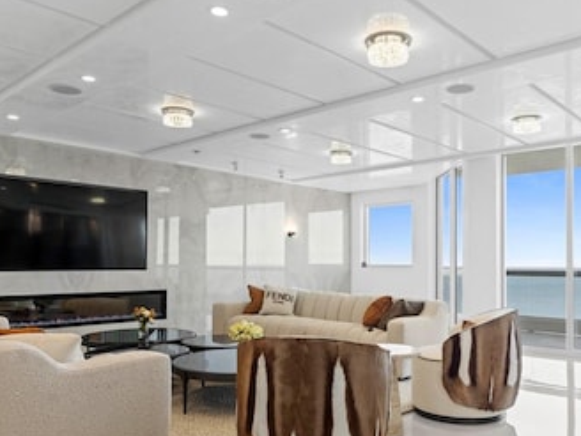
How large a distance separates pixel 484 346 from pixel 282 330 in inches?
135

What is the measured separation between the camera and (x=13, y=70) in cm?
447

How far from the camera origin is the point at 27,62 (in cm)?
430

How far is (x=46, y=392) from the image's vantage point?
2857 millimetres

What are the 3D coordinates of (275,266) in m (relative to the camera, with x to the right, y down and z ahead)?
(-0.25, 0.89, 9.74)

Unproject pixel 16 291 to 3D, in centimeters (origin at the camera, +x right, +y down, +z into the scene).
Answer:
(-323, 89, 661)

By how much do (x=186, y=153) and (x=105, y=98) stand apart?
2469 millimetres

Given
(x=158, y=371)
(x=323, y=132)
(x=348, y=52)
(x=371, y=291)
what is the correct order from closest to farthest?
1. (x=158, y=371)
2. (x=348, y=52)
3. (x=323, y=132)
4. (x=371, y=291)

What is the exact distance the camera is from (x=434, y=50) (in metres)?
3.87

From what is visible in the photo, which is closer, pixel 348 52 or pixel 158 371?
pixel 158 371

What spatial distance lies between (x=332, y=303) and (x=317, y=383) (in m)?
4.60

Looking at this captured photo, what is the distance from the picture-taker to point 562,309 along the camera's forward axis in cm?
716

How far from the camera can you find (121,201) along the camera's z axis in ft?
25.1

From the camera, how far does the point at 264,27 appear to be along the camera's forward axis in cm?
358

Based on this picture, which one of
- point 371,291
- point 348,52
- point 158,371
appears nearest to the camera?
point 158,371

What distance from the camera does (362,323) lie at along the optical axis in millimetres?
6496

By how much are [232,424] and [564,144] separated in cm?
525

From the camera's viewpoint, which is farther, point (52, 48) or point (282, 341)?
point (52, 48)

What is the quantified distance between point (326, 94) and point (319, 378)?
299cm

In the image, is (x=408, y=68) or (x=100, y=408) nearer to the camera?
(x=100, y=408)

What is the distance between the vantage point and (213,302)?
871 cm

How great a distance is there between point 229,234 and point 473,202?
12.8ft

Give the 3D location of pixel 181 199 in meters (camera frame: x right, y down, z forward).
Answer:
(-1.62, -0.26, 8.35)
